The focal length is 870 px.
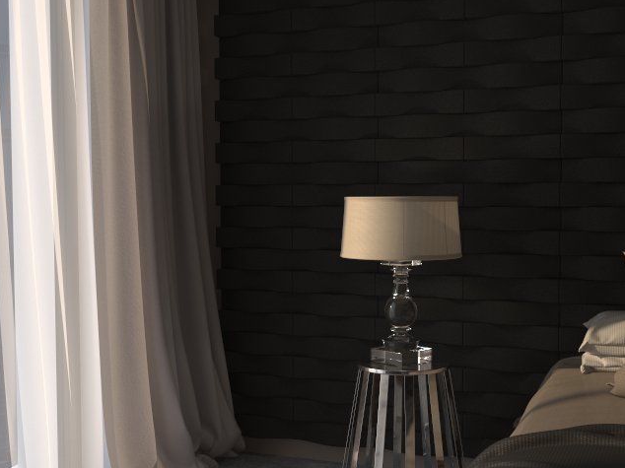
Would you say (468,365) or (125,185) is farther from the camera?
(468,365)

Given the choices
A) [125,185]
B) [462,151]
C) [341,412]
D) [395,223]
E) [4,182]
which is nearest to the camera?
[4,182]

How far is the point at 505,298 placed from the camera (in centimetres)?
366

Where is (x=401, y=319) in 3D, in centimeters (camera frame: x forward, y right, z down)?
(325, 34, 32)

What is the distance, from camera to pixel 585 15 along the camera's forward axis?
3473 millimetres

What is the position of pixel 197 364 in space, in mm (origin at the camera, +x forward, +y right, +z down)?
(3889, -512, 581)

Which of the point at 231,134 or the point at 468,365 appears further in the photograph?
the point at 231,134

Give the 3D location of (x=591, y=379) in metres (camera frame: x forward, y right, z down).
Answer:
(2.96, 0.97, 0.50)

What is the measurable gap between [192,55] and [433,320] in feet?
5.42

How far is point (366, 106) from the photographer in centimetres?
383

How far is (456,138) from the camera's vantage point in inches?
145

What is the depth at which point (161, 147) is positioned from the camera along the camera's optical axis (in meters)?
3.71

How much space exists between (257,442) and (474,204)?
158cm

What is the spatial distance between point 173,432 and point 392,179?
56.1 inches

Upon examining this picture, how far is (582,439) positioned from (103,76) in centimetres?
215

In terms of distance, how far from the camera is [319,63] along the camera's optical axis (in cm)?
393

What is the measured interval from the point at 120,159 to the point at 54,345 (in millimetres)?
788

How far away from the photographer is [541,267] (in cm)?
358

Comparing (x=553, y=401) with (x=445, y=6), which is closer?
(x=553, y=401)

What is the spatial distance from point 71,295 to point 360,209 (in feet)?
3.59

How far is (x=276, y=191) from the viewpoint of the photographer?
4.03 m

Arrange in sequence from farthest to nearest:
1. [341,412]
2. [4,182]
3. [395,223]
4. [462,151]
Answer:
[341,412], [462,151], [395,223], [4,182]

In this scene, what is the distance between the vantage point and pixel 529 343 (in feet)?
11.8
